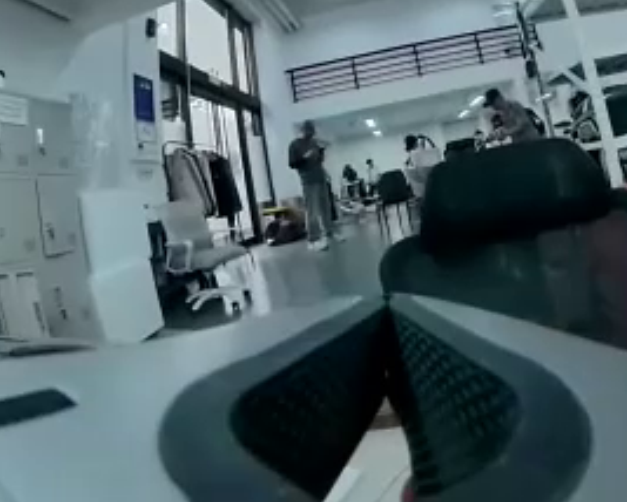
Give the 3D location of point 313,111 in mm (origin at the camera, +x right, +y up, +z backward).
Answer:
(-54, 2108, -5215)

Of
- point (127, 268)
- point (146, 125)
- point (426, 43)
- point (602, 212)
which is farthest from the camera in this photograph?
point (426, 43)

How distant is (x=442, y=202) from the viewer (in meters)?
0.579

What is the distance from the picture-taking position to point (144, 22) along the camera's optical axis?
309.6cm

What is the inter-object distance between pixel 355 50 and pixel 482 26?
2.076 meters

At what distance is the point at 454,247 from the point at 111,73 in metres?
3.335

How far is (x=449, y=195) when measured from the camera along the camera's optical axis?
22.71 inches

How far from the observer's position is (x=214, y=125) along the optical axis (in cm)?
502.4

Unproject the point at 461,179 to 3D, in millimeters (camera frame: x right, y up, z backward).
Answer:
(255, 115, -575)

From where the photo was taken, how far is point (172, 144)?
151.90 inches

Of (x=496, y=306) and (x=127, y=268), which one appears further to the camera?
(x=127, y=268)

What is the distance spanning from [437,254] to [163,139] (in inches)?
139.19

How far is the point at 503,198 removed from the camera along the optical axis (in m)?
0.554

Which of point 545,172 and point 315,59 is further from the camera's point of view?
point 315,59

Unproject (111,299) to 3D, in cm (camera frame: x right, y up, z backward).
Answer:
(-125.4, -35.0, -226.5)

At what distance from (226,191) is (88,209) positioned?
1.997 meters

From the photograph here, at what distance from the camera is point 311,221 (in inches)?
177.29

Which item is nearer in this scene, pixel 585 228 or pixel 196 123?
pixel 585 228

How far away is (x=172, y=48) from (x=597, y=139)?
476.5cm

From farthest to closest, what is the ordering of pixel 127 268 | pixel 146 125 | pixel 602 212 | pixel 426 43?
pixel 426 43 > pixel 146 125 > pixel 127 268 > pixel 602 212

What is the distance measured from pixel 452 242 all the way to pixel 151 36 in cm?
391.1

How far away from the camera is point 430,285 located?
63.5cm

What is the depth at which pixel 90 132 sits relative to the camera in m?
2.609
